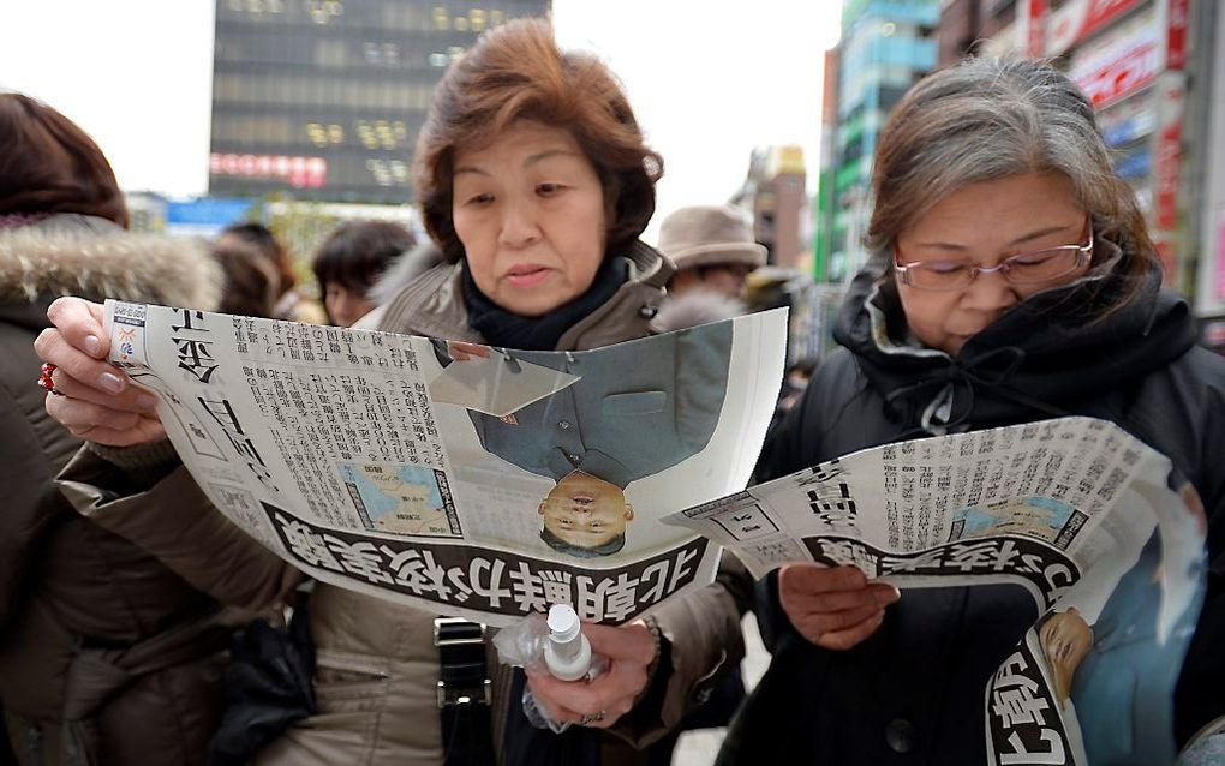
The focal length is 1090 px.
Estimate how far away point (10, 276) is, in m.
0.989
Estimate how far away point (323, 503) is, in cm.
77.6
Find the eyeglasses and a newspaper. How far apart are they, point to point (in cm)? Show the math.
Eyeglasses: pixel (1008, 269), depth ≈ 83.2 cm
Newspaper: pixel (464, 454), depth ≈ 73.3 cm
Difference across the image ≈ 42.5 cm
Depth difference = 83.2 − 73.3 = 9.9 cm
Distance = √(difference across the image² + depth difference²) = √(42.5² + 9.9²) = 43.6 cm
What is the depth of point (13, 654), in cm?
101.7
